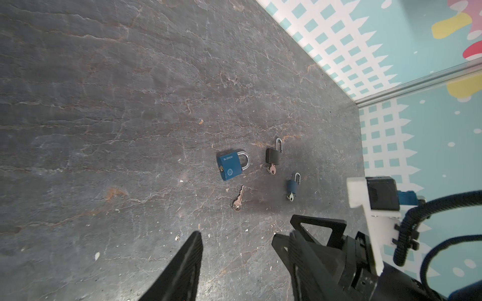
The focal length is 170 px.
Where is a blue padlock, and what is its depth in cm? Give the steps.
Location: (231, 169)
Edges: (231, 153), (238, 175)
Size in the image = sqrt((238 - 231)^2 + (175 - 153)^2) = 23 px
Real size ≈ 3.7 cm
Distance from the camera = focal length * real size / size in the image = 170 * 3.7 / 23 = 27.3 cm
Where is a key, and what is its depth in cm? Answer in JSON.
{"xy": [236, 204], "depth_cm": 28.6}
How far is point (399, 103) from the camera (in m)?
0.70
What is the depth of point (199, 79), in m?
0.28
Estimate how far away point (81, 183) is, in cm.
17.5
